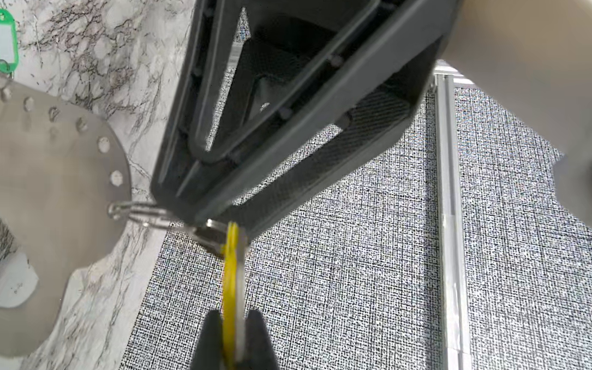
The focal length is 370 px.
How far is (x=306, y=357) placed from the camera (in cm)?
62.0

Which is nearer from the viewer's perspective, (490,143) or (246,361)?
(246,361)

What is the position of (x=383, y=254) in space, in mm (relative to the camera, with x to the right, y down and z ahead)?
(140, 102, 677)

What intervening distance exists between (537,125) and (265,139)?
84 mm

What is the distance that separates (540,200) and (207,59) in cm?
75.7

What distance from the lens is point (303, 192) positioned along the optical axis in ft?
0.384

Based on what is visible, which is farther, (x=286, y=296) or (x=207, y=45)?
(x=286, y=296)

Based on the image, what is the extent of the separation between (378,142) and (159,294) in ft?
2.011

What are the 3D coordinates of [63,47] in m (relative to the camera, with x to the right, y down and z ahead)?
(-0.236, -0.129, 0.324)

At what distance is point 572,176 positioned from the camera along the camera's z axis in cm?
10.5

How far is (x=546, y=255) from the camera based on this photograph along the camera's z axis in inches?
26.47

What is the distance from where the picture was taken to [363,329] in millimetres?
633

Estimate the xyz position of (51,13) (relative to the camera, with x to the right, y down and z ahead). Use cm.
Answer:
(-23.5, -15.2, 30.0)

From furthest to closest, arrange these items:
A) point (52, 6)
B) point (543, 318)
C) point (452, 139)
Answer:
1. point (452, 139)
2. point (543, 318)
3. point (52, 6)

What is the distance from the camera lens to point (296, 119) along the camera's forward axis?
8.4 centimetres

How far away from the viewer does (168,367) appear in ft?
1.979

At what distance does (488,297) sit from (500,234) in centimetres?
10.2

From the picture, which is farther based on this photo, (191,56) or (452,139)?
(452,139)

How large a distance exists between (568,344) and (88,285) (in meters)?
0.661

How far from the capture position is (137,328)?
24.39 inches

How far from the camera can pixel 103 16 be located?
372 mm

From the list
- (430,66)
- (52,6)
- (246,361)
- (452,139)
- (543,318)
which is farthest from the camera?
(452,139)

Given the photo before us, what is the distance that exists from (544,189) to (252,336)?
76.6cm
